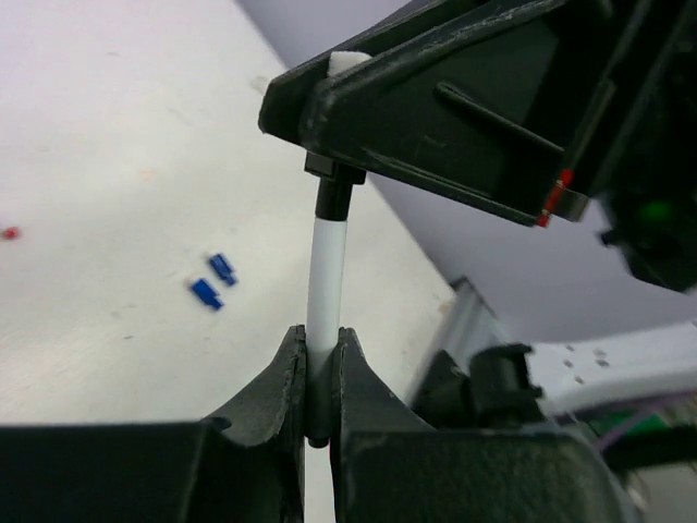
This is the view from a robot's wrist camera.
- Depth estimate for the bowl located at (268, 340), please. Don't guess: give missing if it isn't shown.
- missing
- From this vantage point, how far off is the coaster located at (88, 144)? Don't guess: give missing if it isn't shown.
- missing
